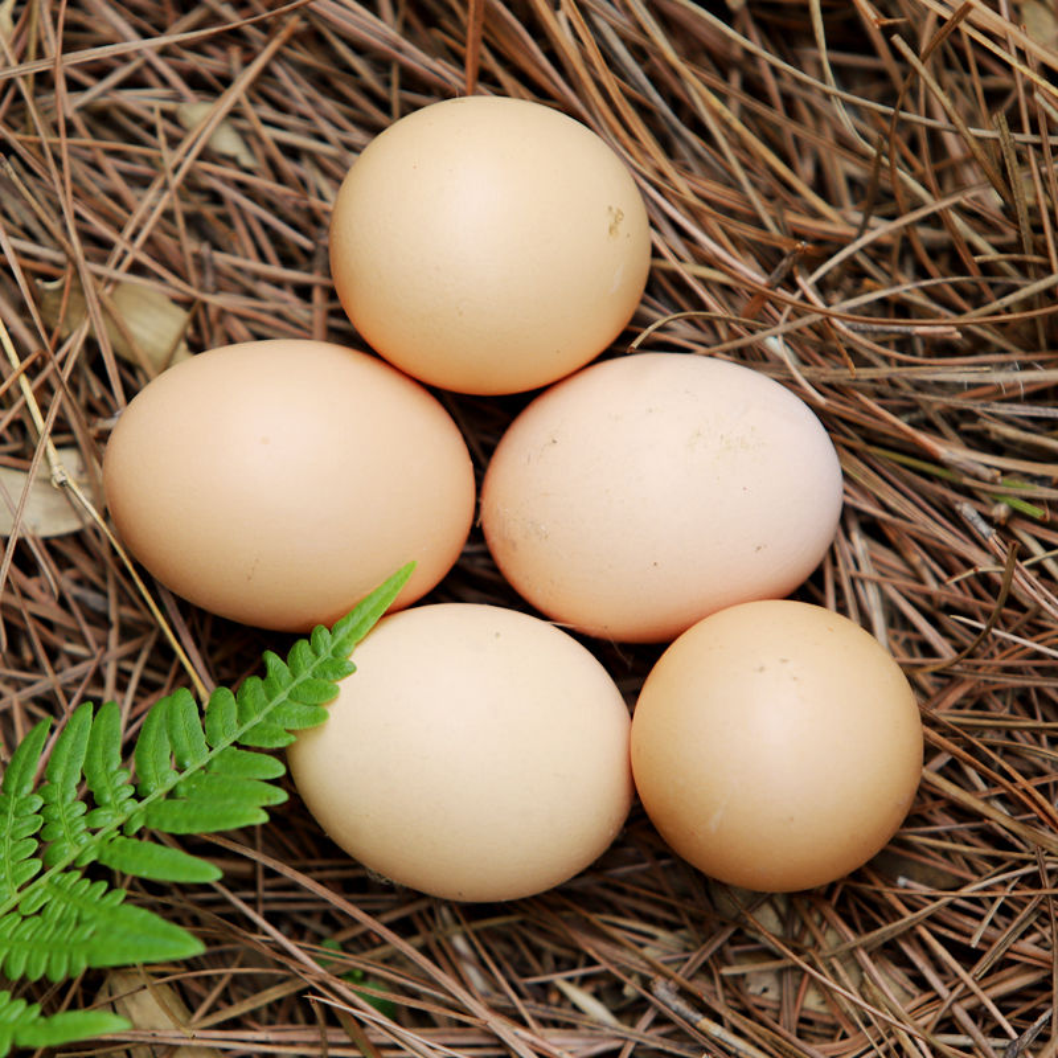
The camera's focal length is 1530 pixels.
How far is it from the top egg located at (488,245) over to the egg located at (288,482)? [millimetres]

44 millimetres

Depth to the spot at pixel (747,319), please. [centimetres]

24.1 centimetres

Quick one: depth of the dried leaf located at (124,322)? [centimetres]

24.4 centimetres

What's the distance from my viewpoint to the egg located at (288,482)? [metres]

0.213 metres

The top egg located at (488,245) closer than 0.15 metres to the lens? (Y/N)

N

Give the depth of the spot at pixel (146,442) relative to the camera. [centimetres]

21.6 centimetres

